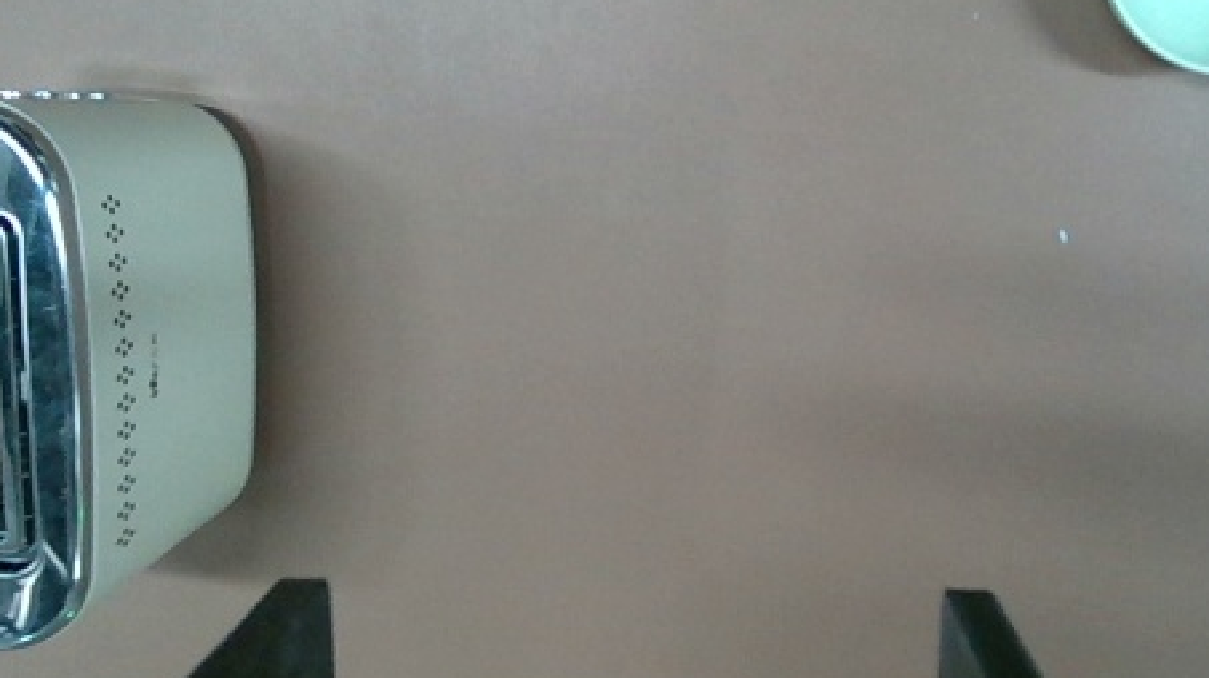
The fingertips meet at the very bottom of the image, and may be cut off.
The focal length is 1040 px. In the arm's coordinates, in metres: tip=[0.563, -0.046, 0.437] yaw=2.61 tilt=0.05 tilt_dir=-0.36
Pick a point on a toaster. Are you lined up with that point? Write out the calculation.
Toaster: at (49, 249)
Where the gripper would land: (725, 287)
Error right in the picture ≈ -0.280 m
Error up in the picture ≈ 0.042 m
Picture right, in the arm's axes = (cos(yaw), sin(yaw)) = (cos(2.61), sin(2.61)) = (-0.862, 0.507)
Picture up, in the arm's axes = (-sin(yaw), cos(yaw)) = (-0.507, -0.862)
Move = error right × picture right + error up × picture up = -0.280 × (-0.862, 0.507) + 0.042 × (-0.507, -0.862) = (0.220, -0.178) m
Target = tip + move = (0.563, -0.046) + (0.220, -0.178) = (0.783, -0.224) m
Distance to move = √(0.220² + (-0.178)²) = 0.283 m
Lined up (within 0.02 m)? 0.283 ≥ 0.02, so no
